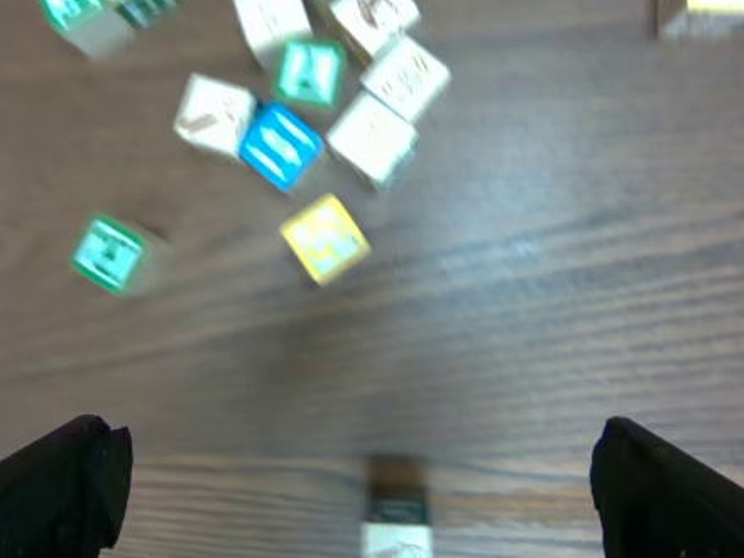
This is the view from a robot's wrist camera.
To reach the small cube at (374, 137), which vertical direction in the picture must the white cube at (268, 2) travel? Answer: Down
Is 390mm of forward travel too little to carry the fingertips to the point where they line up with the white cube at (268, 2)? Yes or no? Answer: No
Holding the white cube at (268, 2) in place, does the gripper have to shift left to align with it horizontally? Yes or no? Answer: Yes
